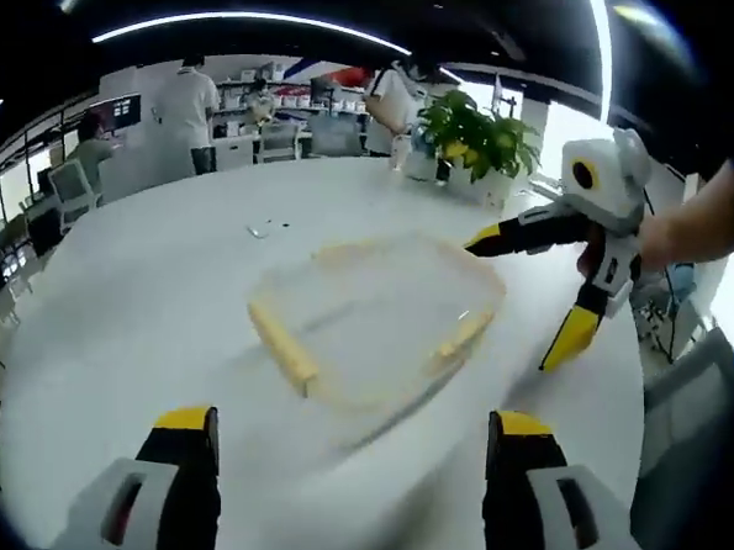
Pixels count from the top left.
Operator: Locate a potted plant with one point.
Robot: (479, 139)
